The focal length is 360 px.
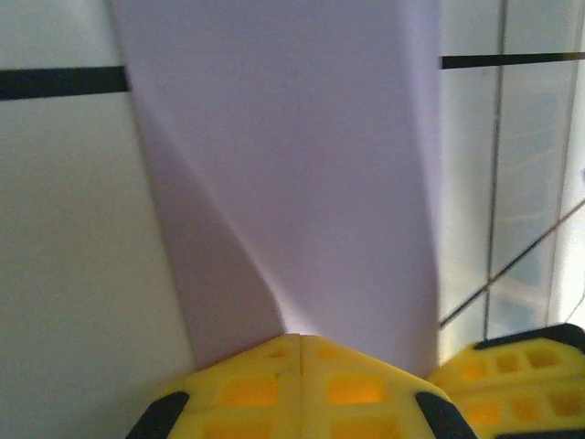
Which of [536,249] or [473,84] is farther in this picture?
[536,249]

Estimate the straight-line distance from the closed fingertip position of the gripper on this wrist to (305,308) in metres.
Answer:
0.012

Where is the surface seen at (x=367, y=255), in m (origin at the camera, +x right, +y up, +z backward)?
(0.023, -0.010, -0.108)

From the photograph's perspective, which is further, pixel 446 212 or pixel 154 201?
pixel 446 212

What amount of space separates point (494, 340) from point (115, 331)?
0.143 m

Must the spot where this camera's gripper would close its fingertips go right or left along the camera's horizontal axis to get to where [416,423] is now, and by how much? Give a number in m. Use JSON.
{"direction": "right", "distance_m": 0.018}

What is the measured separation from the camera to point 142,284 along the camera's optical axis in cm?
6.7

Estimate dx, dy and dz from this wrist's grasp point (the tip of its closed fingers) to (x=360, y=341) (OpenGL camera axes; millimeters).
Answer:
(21, -4, -20)

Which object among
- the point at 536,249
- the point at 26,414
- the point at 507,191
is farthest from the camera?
the point at 536,249

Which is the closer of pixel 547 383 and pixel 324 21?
pixel 324 21

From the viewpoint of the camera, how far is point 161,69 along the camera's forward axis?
62 mm

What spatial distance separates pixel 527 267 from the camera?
0.681 ft

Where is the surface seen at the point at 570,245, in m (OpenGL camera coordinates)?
(0.206, -0.018, -0.263)

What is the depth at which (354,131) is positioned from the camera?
0.313ft

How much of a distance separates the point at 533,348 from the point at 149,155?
0.147 m

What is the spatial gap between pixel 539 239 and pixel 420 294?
13.1cm

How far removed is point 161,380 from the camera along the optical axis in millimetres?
72

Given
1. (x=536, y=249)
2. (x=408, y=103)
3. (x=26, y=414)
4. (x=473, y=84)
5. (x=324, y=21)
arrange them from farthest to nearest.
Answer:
(x=536, y=249), (x=473, y=84), (x=408, y=103), (x=324, y=21), (x=26, y=414)

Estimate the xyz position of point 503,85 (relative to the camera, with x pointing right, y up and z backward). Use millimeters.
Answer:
(87, 56, -148)

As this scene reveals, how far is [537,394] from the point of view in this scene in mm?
117

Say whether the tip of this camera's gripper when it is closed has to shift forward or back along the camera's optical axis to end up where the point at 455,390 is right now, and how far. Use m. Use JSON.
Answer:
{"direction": "forward", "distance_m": 0.039}

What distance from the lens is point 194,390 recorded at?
0.215 feet

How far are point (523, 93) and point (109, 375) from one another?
0.189 meters

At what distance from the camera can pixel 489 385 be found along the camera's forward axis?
0.419 ft

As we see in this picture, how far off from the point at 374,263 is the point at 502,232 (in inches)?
3.88

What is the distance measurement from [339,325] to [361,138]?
53 millimetres

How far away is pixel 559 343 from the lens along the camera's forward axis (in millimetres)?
131
